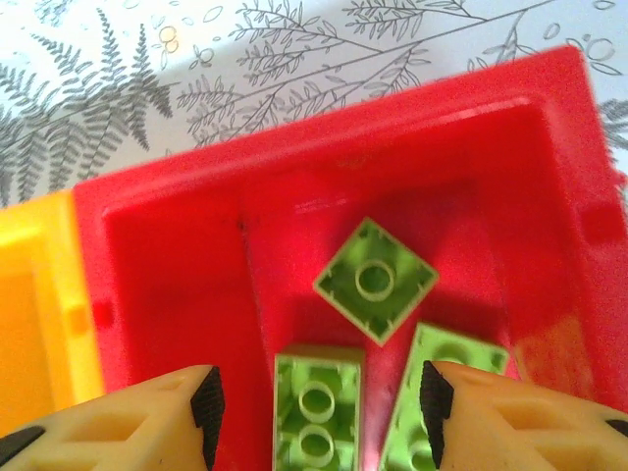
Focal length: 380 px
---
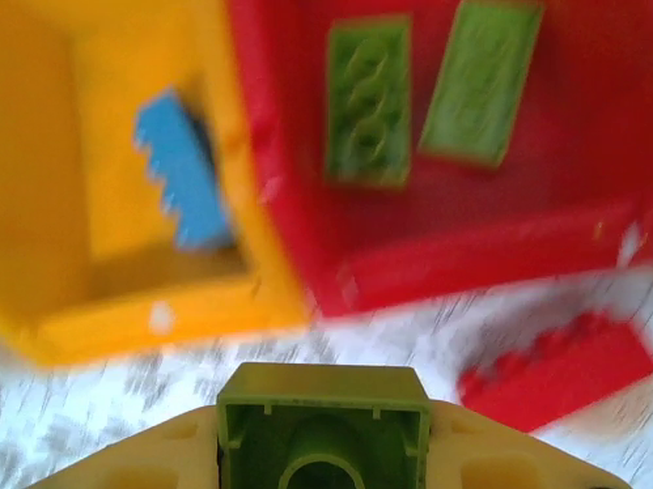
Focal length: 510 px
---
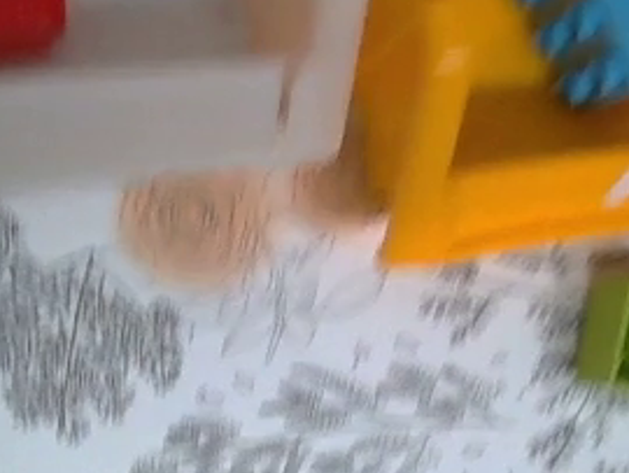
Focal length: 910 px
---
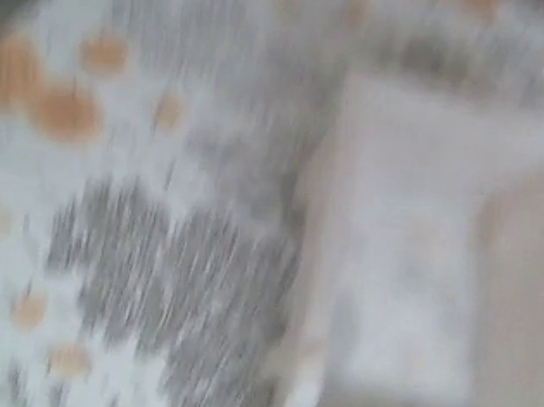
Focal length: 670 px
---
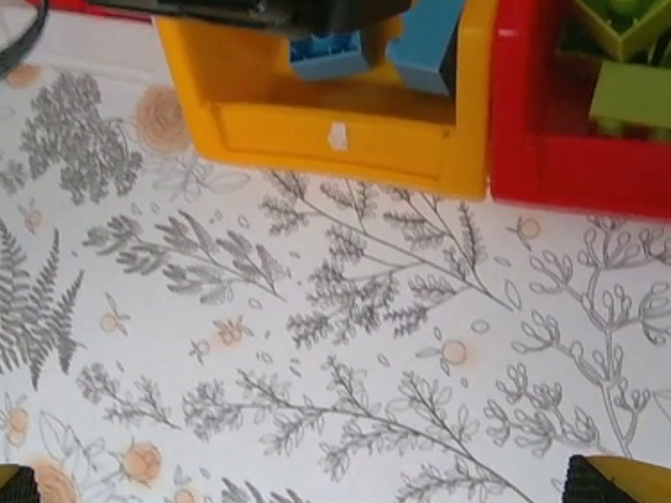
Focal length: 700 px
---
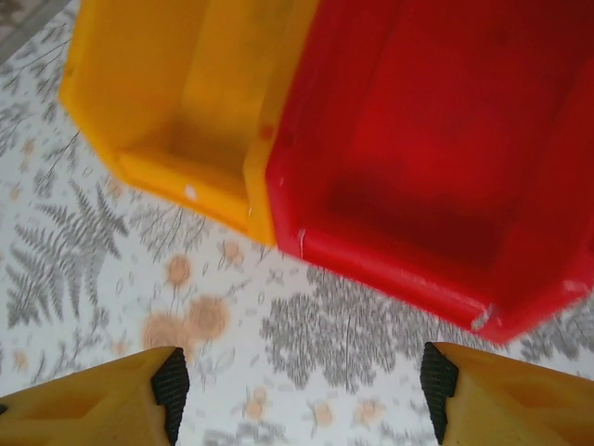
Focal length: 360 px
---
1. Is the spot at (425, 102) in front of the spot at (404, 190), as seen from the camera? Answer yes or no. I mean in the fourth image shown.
Yes
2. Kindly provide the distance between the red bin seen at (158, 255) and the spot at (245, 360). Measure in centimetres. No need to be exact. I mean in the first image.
6 centimeters
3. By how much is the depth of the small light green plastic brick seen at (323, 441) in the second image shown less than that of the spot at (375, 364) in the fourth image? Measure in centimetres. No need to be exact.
26 centimeters
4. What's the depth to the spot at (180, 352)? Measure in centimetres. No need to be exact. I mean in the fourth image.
31 centimeters
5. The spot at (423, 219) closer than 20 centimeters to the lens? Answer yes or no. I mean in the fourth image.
No
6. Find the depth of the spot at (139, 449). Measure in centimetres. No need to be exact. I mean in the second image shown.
7 centimeters
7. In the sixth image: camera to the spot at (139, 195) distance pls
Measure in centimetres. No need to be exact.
26 centimeters
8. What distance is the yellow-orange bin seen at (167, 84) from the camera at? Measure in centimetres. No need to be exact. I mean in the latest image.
23 centimeters
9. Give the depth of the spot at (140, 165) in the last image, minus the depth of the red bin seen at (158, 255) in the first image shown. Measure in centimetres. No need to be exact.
10 centimeters
